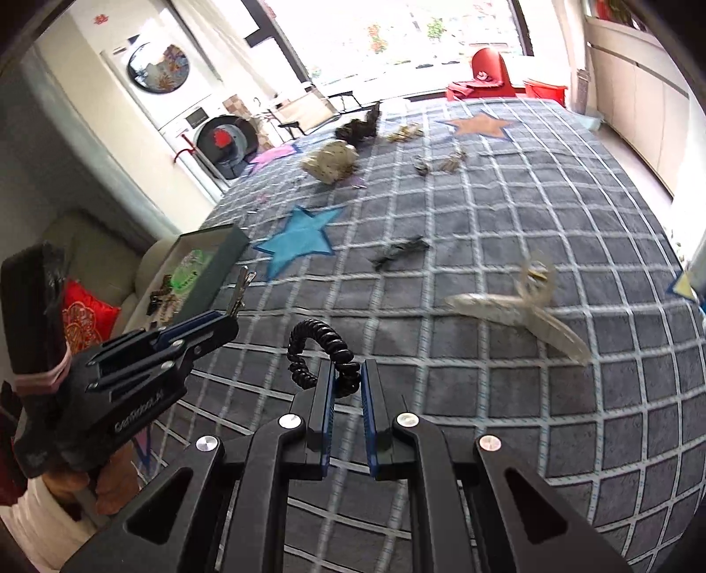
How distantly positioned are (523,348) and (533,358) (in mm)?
11

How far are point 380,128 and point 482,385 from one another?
48.9 centimetres

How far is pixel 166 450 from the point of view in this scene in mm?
220

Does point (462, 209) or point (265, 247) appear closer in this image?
point (462, 209)

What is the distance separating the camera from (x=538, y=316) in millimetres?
135

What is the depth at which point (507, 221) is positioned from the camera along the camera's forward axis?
0.696 feet

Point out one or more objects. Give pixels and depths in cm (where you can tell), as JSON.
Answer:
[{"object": "black spiral hair tie", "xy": [319, 347]}, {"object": "tray", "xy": [225, 253], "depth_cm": 33.7}, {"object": "clip", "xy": [240, 292]}]

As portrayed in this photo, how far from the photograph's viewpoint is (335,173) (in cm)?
36.4

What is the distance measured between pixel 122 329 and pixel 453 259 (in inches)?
36.36

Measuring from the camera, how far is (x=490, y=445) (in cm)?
6.2

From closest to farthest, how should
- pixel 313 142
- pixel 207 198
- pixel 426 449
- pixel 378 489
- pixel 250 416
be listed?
pixel 426 449
pixel 378 489
pixel 250 416
pixel 313 142
pixel 207 198

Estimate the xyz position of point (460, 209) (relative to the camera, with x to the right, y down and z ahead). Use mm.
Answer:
(116, -92, 244)

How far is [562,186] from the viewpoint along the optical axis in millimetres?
204

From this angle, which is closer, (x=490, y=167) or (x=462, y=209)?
(x=462, y=209)

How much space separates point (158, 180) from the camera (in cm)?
94.7

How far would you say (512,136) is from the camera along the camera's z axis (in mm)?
284

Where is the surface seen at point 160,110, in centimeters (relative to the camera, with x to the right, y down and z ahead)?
(-115.0, -118.9, 107.4)

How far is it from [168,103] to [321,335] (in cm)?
196.6
